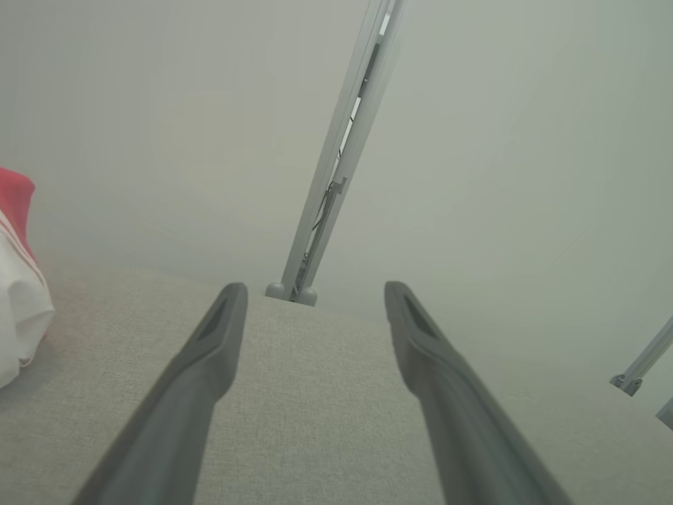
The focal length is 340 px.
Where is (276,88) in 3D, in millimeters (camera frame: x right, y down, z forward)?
(-105, -287, 607)

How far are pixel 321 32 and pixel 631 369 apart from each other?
1.177 metres

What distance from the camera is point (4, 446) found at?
0.177 metres

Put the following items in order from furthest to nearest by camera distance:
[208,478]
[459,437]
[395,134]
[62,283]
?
[395,134] → [62,283] → [208,478] → [459,437]

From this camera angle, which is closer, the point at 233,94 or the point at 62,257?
the point at 62,257

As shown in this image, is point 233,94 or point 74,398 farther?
point 233,94

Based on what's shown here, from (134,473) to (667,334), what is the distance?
127.7 centimetres

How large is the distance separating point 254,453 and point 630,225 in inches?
37.53

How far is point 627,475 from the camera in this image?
1.154 feet

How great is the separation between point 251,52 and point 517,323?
0.850 metres

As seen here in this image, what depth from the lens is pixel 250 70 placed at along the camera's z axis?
0.590 meters

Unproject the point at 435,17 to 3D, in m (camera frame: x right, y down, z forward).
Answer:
(0.173, -0.409, 0.610)

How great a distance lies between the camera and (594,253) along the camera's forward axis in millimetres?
818

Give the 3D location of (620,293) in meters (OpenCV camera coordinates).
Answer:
(0.717, 0.104, 0.868)

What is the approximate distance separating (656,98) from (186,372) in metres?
0.983

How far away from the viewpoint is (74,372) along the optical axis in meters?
0.237

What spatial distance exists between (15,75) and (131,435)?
2.510 feet

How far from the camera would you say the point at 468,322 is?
33.94 inches

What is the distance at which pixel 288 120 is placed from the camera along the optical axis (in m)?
0.631

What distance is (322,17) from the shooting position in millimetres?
577

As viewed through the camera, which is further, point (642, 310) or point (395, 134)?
point (642, 310)

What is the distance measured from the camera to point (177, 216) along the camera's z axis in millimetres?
667

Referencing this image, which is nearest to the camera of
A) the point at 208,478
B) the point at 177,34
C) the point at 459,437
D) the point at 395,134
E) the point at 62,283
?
the point at 459,437
